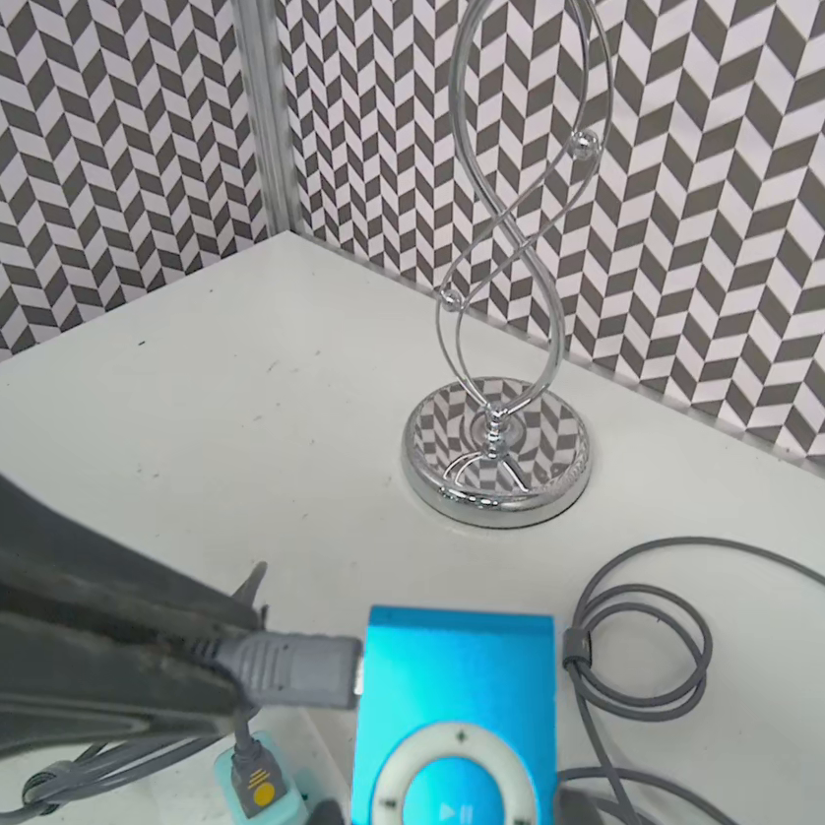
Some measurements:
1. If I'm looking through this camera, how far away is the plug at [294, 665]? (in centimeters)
10.7 cm.
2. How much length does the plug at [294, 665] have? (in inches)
0.9 in.
